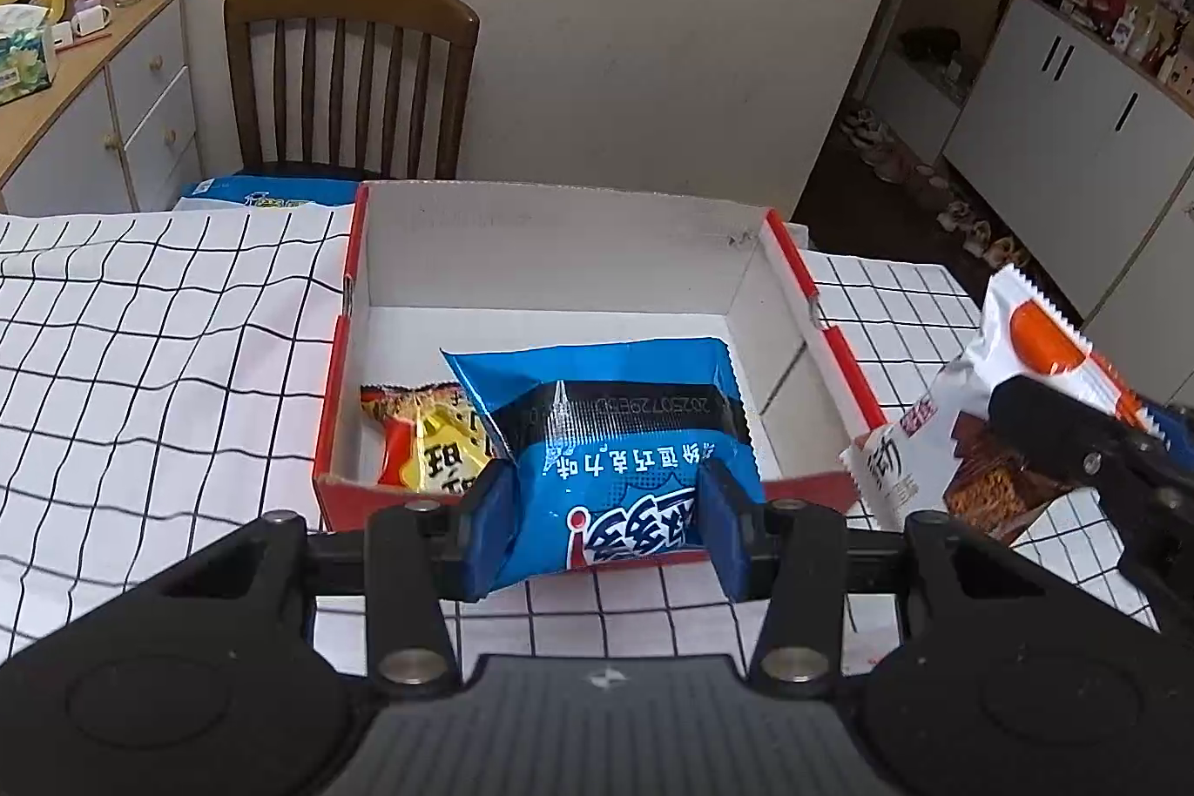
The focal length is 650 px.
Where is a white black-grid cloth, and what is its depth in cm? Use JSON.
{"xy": [125, 376], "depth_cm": 35.0}
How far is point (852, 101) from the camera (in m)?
2.808
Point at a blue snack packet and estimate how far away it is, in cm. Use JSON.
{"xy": [604, 431], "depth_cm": 15.0}
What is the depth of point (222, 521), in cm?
30.5
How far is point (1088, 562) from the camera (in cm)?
39.7
